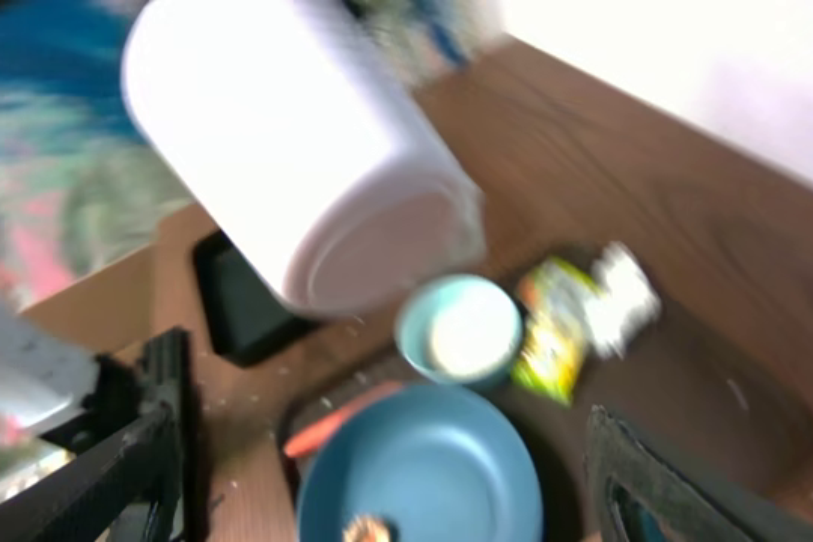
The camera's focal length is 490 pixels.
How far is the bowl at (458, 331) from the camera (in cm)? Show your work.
True size ≈ 12.8 cm
Edge pixels: (396, 321), (520, 337)
Apparent size = sqrt((520 - 396)^2 + (337 - 321)^2) = 125 px
Depth = focal length * true size / apparent size = 490 * 12.8 / 125 = 50.2 cm
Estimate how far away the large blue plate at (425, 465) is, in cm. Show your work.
True size ≈ 19.3 cm
Edge pixels: (313, 463), (532, 463)
Apparent size = 532 - 313 = 219 px
Depth = focal length * true size / apparent size = 490 * 19.3 / 219 = 43.2 cm
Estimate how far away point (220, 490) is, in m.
0.515
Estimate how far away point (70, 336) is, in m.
1.074
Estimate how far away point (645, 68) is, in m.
0.669
